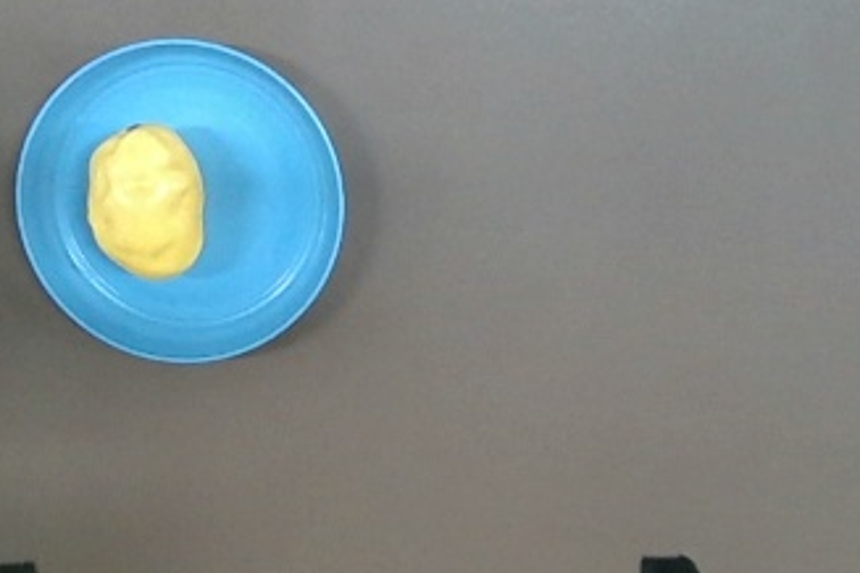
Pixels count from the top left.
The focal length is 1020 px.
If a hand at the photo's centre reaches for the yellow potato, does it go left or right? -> Left
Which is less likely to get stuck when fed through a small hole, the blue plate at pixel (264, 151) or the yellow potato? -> The yellow potato
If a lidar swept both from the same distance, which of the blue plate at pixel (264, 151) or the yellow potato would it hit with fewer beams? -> The yellow potato
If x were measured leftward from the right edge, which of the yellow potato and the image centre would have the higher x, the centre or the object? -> The object
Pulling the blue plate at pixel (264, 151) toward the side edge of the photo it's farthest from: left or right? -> Right
